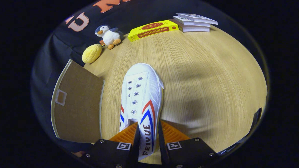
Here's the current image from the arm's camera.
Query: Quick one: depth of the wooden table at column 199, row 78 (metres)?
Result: about 0.17 metres
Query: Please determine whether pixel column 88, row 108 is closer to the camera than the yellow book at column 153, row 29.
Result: yes
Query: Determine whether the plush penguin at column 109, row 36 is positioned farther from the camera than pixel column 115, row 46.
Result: no
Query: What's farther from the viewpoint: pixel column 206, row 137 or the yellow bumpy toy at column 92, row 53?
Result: the yellow bumpy toy at column 92, row 53
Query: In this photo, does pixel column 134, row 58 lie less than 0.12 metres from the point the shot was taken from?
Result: no
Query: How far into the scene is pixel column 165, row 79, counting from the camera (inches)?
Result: about 8 inches
